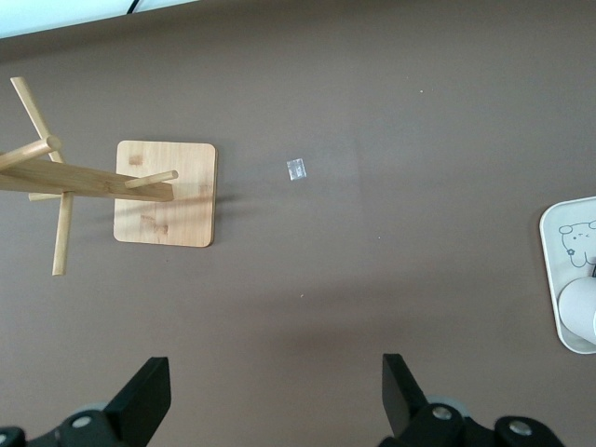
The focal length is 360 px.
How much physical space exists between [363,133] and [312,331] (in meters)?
0.309

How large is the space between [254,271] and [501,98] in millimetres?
443

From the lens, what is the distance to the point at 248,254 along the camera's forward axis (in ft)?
1.829

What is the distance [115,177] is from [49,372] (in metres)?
0.406

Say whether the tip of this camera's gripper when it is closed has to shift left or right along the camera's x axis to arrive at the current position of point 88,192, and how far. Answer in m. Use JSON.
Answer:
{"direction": "left", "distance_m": 0.205}

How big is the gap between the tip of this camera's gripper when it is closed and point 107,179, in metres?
0.331

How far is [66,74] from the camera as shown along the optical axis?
0.578 metres

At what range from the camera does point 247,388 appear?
56.4 centimetres

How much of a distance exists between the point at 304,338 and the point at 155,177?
12.53 inches

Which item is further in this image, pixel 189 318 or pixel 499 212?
pixel 189 318

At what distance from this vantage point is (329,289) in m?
0.547

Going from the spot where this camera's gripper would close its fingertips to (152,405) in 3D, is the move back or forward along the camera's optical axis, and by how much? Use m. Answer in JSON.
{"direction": "back", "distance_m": 0.032}

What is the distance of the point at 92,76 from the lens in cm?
57.4

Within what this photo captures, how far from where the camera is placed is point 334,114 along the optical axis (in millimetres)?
539

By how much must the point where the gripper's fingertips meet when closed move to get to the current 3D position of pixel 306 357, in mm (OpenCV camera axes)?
(19, 137, 389)

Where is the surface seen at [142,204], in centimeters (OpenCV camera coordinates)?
(-24.9, -3.6, 56.4)

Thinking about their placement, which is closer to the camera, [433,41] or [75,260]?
[433,41]

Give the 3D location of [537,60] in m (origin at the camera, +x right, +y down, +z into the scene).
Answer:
(0.338, -0.237, 0.510)

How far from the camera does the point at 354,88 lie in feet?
1.755

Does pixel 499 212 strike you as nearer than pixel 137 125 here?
Yes

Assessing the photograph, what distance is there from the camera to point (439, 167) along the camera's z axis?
52.6cm

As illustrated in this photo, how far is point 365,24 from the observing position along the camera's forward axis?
532 mm

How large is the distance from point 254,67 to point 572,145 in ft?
1.560

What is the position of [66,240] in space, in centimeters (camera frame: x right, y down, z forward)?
(-22.3, 1.3, 34.1)

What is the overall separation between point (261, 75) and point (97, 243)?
0.374 m
